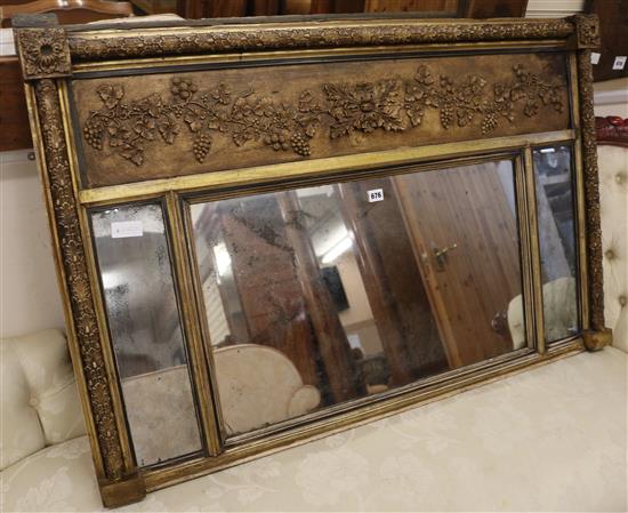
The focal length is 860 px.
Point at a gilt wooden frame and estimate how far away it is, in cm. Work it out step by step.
Pixel: (303, 162)
Opposite edges: (51, 226), (590, 112)
Size in the image = √((590 - 51)² + (226 - 112)²) = 551 px
Actual size ≈ 108.6 cm
Depth = focal length × actual size / size in the image = 860 × 108.6 / 551 = 169.5 cm
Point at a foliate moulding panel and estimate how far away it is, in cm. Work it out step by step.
Pixel: (308, 111)
Opposite edges: (79, 131), (565, 87)
Size in the image = √((565 - 79)² + (131 - 87)²) = 488 px
Actual size ≈ 100.0 cm
Depth = focal length × actual size / size in the image = 860 × 100.0 / 488 = 176.2 cm
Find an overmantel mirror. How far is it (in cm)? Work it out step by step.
Pixel: (307, 222)
Opposite edges: (61, 272), (595, 167)
Size in the image = √((595 - 61)² + (272 - 167)²) = 544 px
Actual size ≈ 113.7 cm
Depth = focal length × actual size / size in the image = 860 × 113.7 / 544 = 179.7 cm
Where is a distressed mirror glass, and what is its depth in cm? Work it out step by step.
Pixel: (357, 287)
Opposite edges: (209, 330), (517, 239)
Size in the image = √((517 - 209)² + (330 - 239)²) = 321 px
Actual size ≈ 69.5 cm
Depth = focal length × actual size / size in the image = 860 × 69.5 / 321 = 186.2 cm
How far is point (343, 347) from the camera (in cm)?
185.2
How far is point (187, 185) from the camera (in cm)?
168.7
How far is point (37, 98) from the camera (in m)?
1.569
